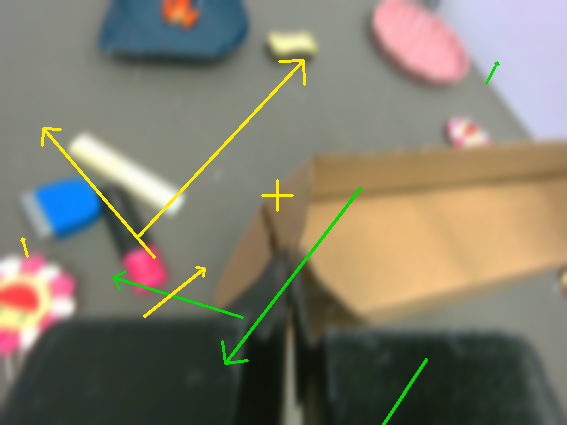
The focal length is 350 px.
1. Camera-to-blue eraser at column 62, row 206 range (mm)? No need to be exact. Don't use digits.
Two hundred ninety millimetres
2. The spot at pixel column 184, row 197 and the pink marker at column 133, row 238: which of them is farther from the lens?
The spot at pixel column 184, row 197
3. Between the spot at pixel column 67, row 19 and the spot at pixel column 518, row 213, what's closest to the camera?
The spot at pixel column 518, row 213
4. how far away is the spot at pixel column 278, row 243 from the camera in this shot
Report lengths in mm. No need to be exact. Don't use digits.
One hundred forty-nine millimetres
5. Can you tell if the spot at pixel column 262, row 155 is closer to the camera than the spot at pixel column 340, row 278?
No
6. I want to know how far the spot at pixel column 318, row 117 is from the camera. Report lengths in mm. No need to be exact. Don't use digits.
Four hundred sixty-eight millimetres
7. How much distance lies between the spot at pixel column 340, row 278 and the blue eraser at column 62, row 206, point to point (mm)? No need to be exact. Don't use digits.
Two hundred fifty-two millimetres
